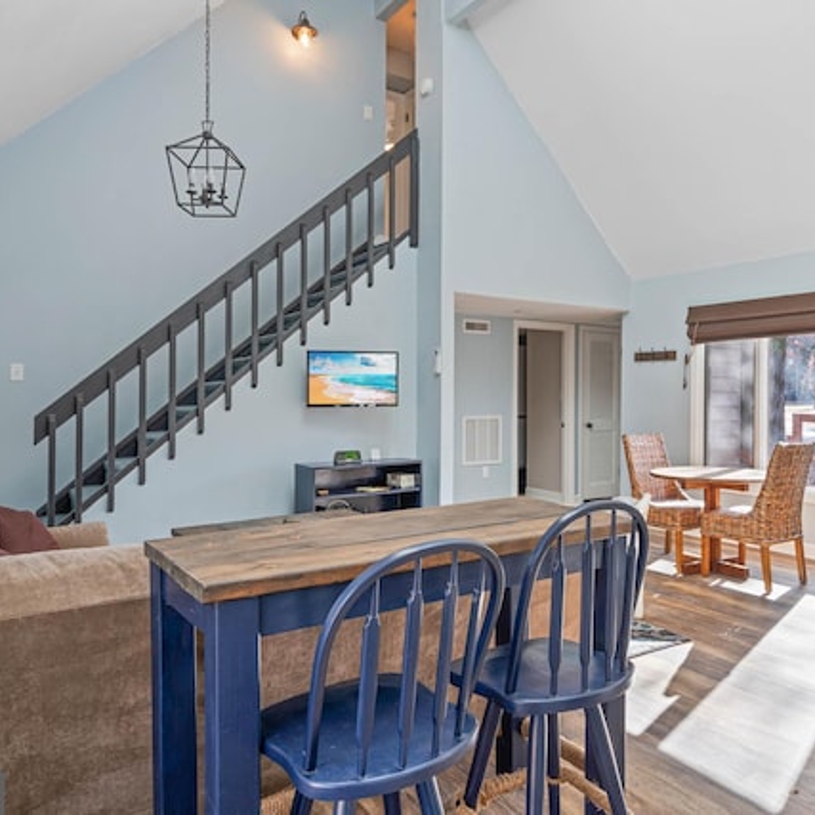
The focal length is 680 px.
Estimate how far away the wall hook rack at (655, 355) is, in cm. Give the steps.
Opposite edges: (633, 356), (677, 355)
True size ~ 42.1 cm
Apparent size = sqrt((677 - 633)**2 + (356 - 355)**2) = 44 px
Distance from the camera = focal length * true size / apparent size = 680 * 42.1 / 44 = 650.6 cm
